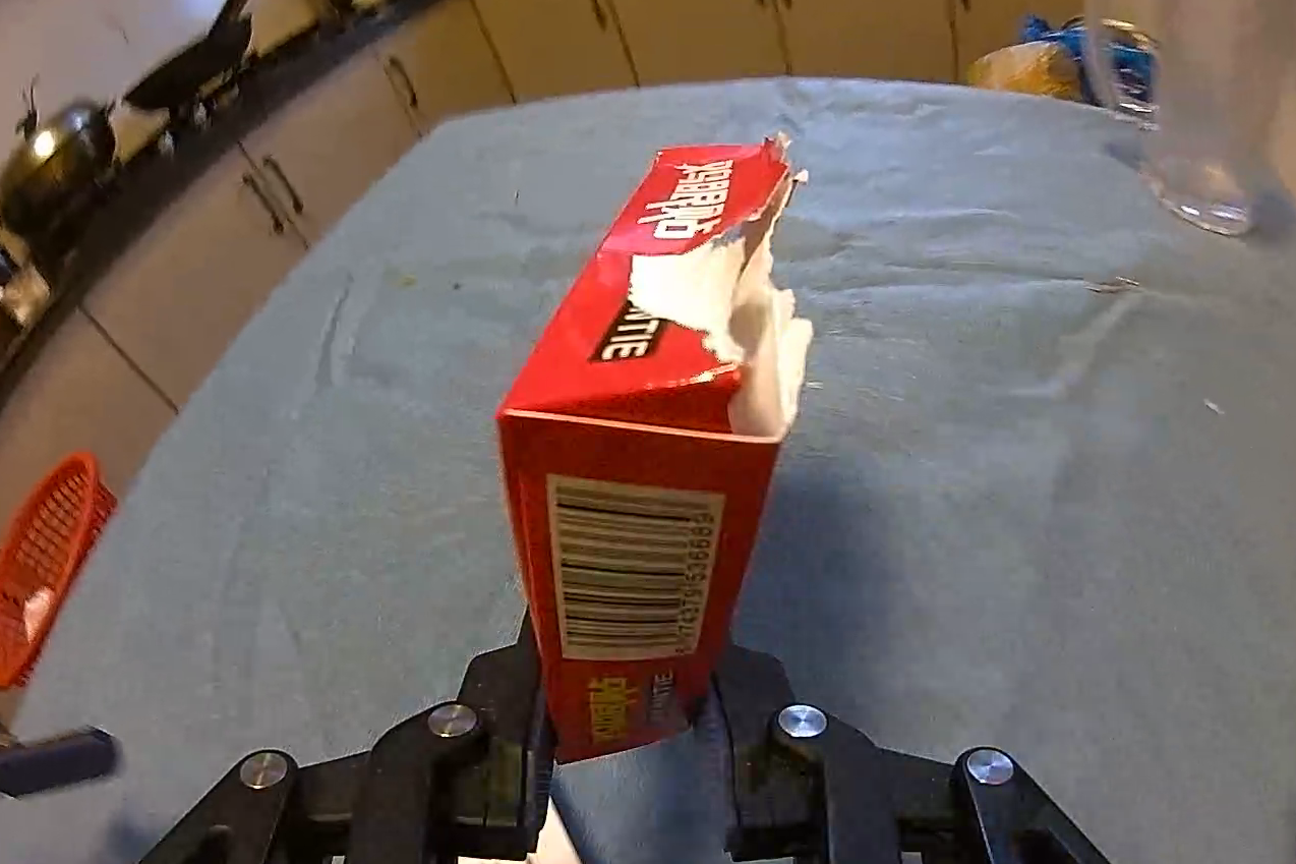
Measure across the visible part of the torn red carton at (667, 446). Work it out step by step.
Real span ≈ 2.6 cm
Edges: (504, 396), (771, 479)
Span in pixels = √((771 - 504)² + (479 - 396)²) = 280 px
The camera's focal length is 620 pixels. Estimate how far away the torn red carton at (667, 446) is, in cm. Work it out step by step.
Distance = focal length × real span / span in pixels = 620 × 2.6 / 280 = 5.8 cm
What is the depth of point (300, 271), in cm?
41.0
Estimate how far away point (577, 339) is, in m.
0.066
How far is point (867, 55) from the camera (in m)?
1.043
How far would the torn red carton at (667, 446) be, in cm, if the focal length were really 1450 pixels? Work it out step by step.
Distance = focal length × real span / span in pixels = 1450 × 2.6 / 280 = 13.5 cm
